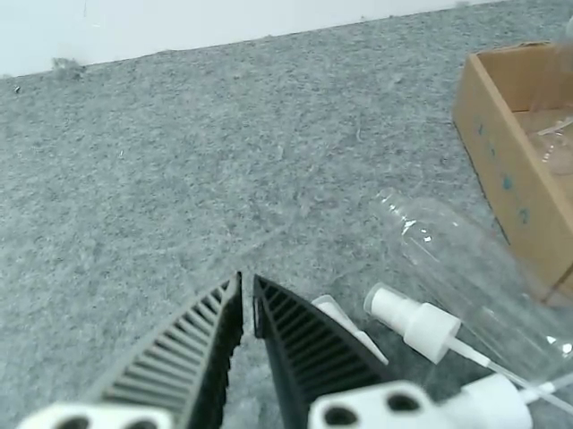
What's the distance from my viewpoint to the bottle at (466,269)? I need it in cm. 19.7 centimetres
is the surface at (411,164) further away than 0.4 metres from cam no
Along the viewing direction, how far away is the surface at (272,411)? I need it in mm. 173 millimetres
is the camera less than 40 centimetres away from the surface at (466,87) yes
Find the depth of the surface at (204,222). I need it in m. 0.235 metres
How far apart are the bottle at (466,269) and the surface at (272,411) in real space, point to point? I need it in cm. 11.2 centimetres
